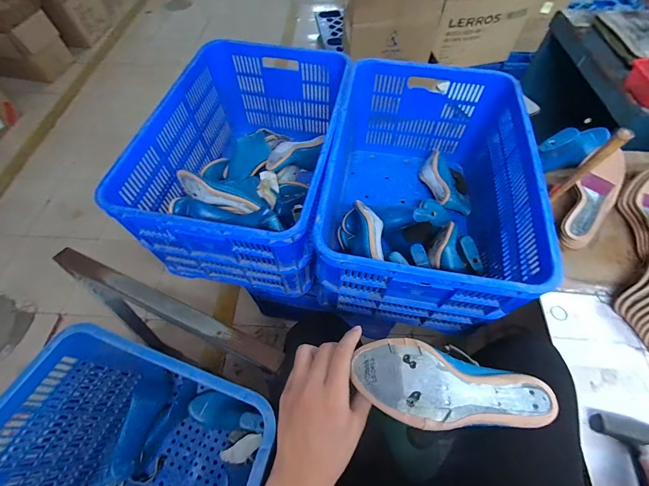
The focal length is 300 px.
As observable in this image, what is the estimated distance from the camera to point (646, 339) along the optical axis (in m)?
0.573

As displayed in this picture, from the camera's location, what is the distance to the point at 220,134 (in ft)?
3.381

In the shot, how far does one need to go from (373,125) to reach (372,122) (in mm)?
11

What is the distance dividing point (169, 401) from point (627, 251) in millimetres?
1172

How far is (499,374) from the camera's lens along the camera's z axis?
0.354m

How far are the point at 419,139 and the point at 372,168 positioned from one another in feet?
0.572

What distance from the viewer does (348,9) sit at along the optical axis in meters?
1.496

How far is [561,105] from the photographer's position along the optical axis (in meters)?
1.563

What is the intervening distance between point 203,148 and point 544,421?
0.986 m

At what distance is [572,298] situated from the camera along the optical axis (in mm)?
627

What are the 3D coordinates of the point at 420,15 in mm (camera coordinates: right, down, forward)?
(484, -1152, 1541)

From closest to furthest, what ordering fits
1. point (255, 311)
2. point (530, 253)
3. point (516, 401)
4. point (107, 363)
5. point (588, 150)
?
point (516, 401) → point (530, 253) → point (107, 363) → point (588, 150) → point (255, 311)

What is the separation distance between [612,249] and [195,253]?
948 mm

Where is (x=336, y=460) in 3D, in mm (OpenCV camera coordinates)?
(12, 212, 297)

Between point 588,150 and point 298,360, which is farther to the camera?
point 588,150

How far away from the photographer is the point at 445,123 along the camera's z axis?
93.9cm

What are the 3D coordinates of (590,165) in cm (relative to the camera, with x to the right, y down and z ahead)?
(52.8, -15.4, 60.4)

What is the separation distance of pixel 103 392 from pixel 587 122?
2.245 meters

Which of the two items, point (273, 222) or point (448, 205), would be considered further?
point (448, 205)

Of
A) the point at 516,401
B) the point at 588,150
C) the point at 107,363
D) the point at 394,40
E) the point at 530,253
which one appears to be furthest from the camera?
the point at 394,40

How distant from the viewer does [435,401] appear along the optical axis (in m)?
0.309

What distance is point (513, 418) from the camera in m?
0.329

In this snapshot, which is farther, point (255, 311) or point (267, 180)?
point (255, 311)
